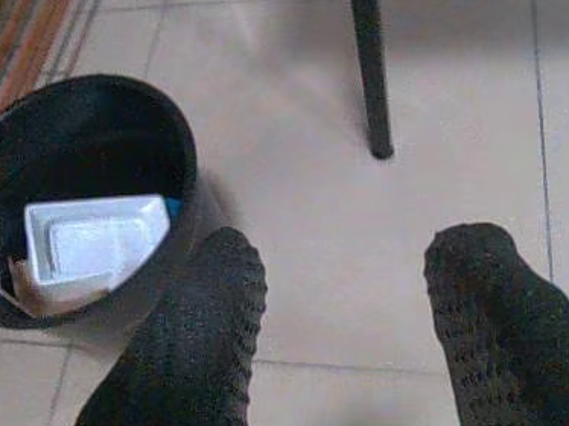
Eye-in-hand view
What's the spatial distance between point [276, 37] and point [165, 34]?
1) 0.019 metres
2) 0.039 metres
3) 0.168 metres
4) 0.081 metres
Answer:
3
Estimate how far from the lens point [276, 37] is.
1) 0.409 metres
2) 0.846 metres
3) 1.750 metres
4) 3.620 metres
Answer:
2
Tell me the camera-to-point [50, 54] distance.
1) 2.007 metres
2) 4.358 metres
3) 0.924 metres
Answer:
3
